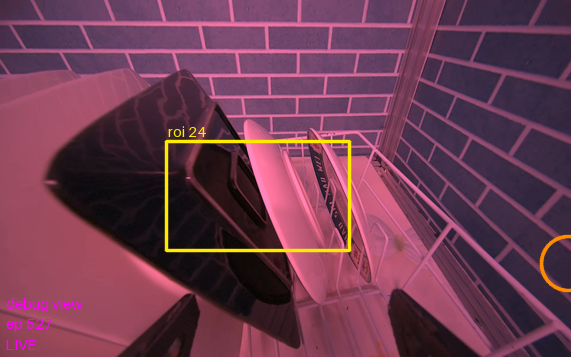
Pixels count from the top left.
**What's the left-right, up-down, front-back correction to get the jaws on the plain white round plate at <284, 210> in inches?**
Left 0 inches; up 0 inches; forward 3 inches.

